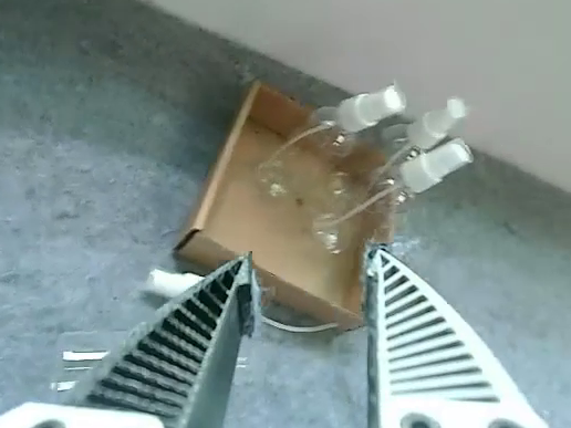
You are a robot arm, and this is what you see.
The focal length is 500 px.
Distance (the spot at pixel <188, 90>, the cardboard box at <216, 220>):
12 centimetres
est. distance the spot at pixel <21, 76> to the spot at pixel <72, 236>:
13 centimetres
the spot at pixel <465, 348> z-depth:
9 centimetres
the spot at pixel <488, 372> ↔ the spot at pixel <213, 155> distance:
34 centimetres
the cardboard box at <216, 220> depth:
38 centimetres
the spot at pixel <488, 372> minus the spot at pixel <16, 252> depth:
-21 centimetres
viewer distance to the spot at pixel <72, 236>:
32 centimetres
